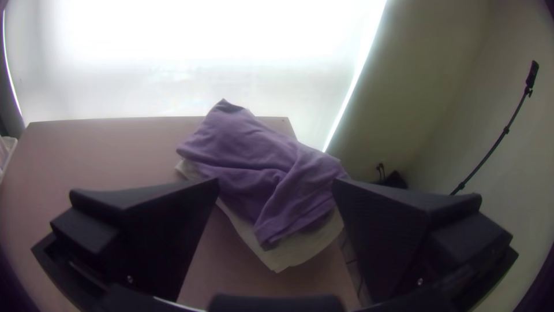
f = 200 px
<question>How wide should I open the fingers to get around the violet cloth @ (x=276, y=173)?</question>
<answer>Roughly 15.3 centimetres</answer>
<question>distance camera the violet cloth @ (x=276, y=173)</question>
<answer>Roughly 28.4 centimetres</answer>
